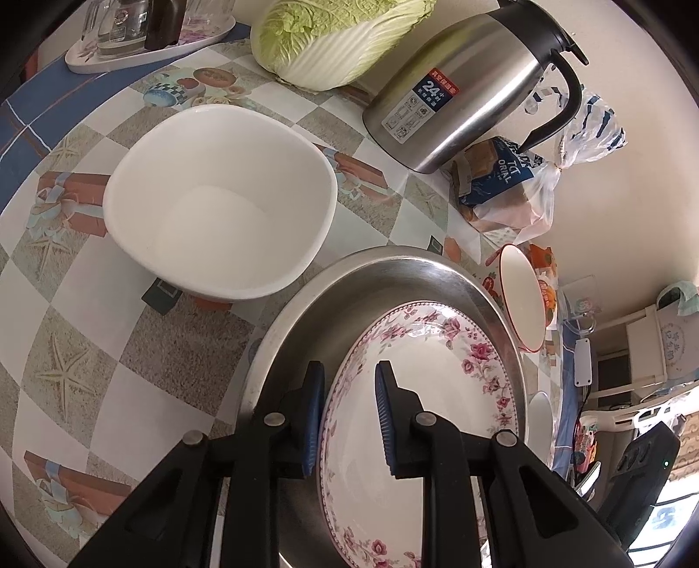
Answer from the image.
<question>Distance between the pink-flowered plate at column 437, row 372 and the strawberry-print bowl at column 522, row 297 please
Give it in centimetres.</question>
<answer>Just about 15.2 centimetres.</answer>
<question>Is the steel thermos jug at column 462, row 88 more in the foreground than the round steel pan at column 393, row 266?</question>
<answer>No</answer>
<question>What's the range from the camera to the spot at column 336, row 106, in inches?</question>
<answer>I'd say 10.2 inches.</answer>
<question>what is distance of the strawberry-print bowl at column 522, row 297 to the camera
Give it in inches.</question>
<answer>I'd say 9.7 inches.</answer>
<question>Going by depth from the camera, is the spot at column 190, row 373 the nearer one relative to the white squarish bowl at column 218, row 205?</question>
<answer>Yes</answer>
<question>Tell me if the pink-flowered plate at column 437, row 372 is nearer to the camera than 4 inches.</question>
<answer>No</answer>
